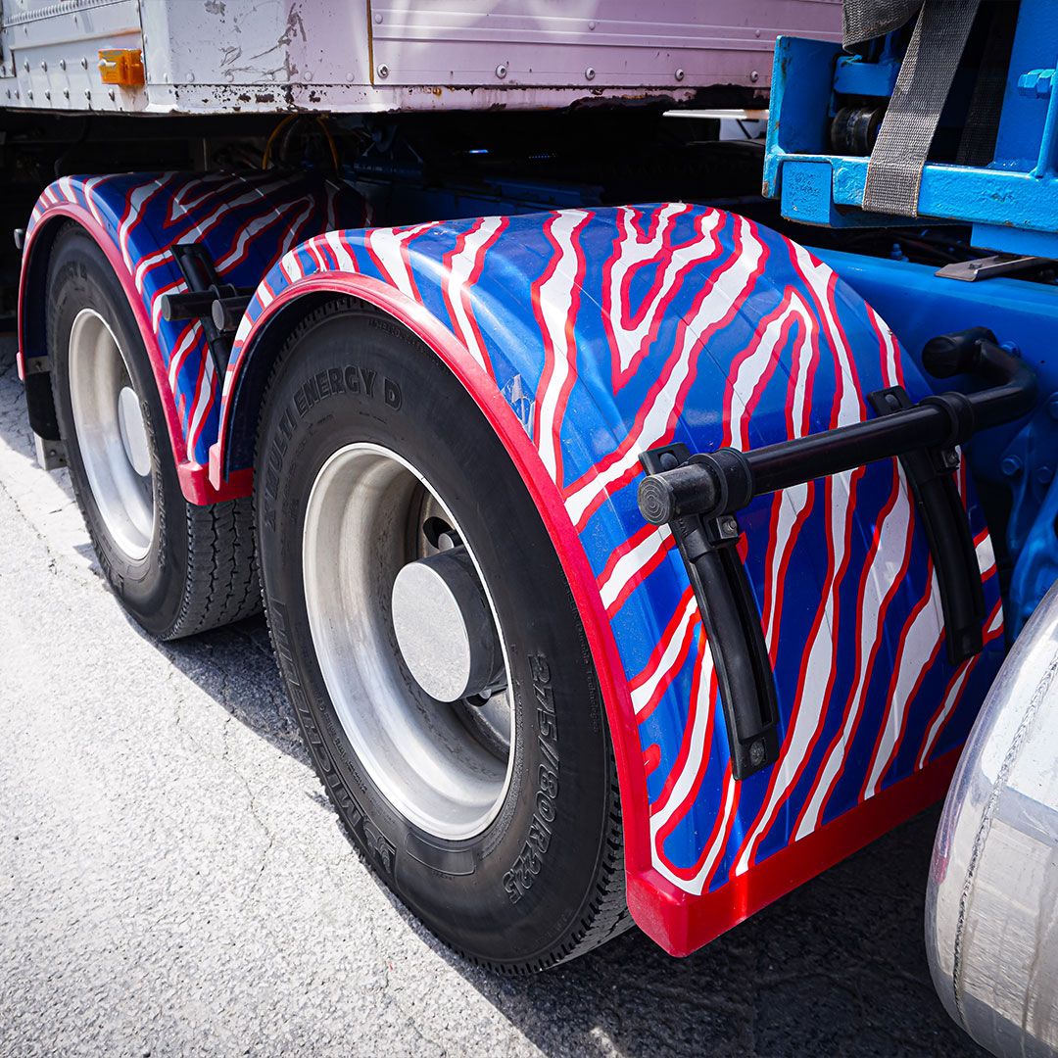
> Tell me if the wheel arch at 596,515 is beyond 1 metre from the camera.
yes
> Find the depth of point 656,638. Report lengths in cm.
191.5 centimetres
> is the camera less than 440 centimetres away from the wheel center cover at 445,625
yes
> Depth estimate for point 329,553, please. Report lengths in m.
2.623 metres
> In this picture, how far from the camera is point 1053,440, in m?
2.142 metres
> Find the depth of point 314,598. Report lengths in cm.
262.6 centimetres
